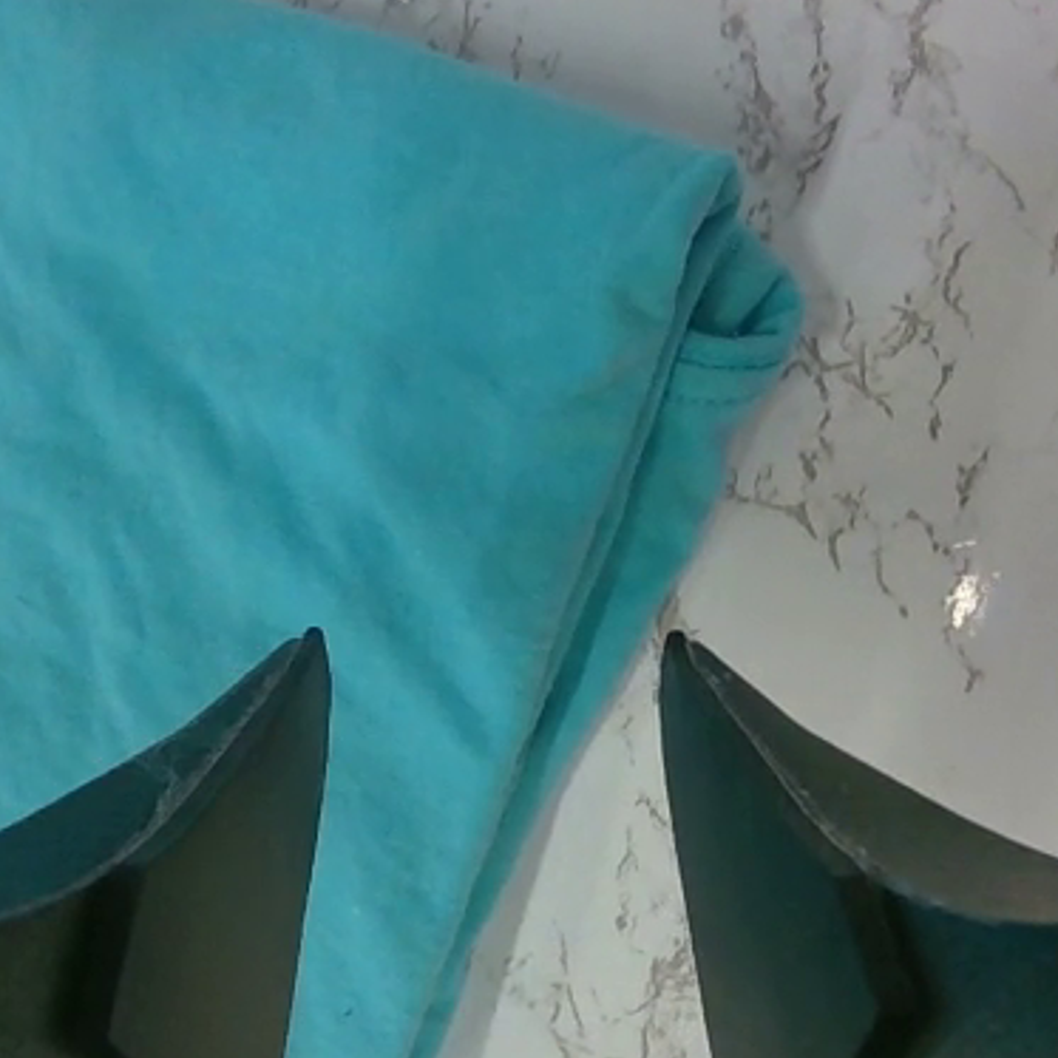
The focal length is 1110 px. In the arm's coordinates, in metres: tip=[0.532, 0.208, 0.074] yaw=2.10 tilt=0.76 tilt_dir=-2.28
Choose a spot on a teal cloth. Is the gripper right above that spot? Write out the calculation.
Teal cloth: at (97, 327)
Spot straight below the gripper: (553, 613)
Offset right in the image ~ -0.084 m
Offset up in the image ~ 0.047 m
Image right, in the arm's axes = (cos(yaw), sin(yaw)) = (cos(2.10), sin(2.10)) = (-0.505, 0.863)
Image up, in the arm's axes = (-sin(yaw), cos(yaw)) = (-0.863, -0.505)
Move = offset right * image right + offset up * image up = -0.084 * (-0.505, 0.863) + 0.047 * (-0.863, -0.505) = (0.002, -0.096) m
Target = tip + move = (0.532, 0.208) + (0.002, -0.096) = (0.534, 0.112) m
Length of the move = sqrt(0.002**2 + (-0.096)**2) = 0.096 m
Lined up (within 0.02 m)? 0.096 >= 0.02, so no
